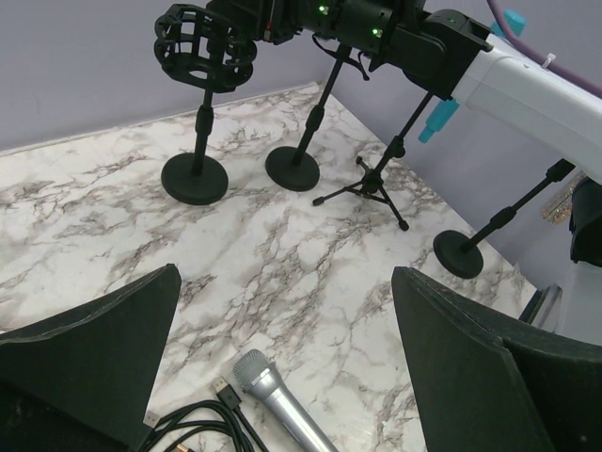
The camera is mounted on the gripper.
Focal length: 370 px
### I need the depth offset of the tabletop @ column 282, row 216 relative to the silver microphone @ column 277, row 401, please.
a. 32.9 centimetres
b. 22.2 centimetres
b

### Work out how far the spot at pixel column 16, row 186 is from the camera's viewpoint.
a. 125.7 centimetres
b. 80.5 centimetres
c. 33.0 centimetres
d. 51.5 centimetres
d

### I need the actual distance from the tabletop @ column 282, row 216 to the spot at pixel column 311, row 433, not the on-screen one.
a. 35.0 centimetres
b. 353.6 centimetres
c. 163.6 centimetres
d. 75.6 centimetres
a

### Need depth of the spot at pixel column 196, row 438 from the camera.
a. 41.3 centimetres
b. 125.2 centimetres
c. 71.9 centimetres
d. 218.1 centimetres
a

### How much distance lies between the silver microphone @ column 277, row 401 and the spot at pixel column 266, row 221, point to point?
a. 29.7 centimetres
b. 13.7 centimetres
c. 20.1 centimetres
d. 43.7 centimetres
a

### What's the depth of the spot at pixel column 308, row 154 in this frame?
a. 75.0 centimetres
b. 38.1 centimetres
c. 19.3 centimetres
a

